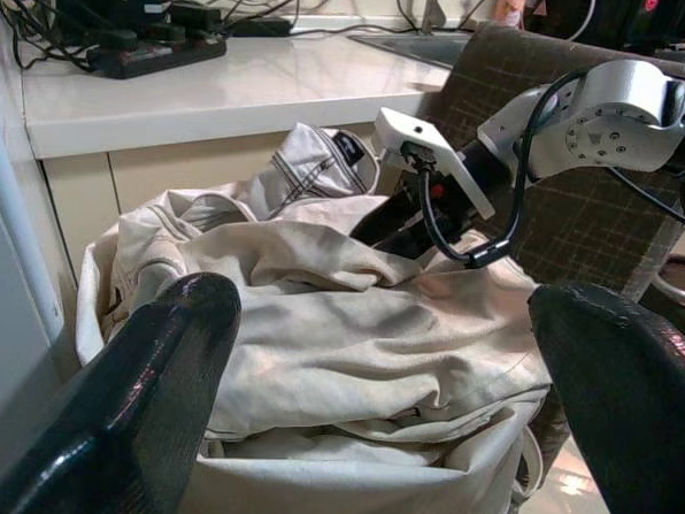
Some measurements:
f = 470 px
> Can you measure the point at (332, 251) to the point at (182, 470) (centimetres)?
26.2 cm
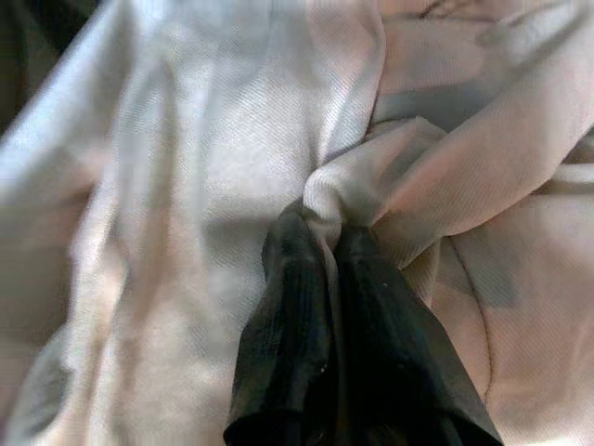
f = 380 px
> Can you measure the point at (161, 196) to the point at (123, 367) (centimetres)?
4.2 cm
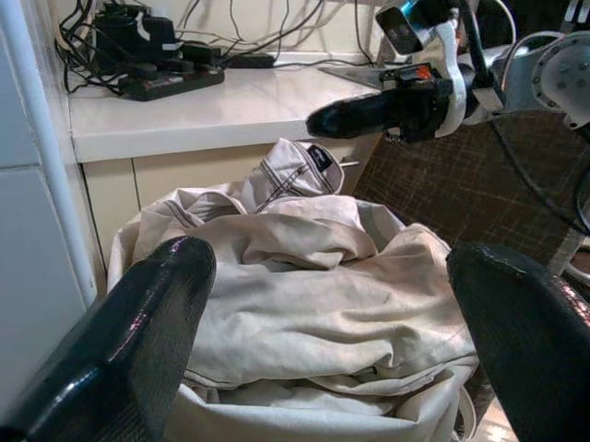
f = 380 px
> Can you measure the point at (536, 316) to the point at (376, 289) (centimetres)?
26.3 cm
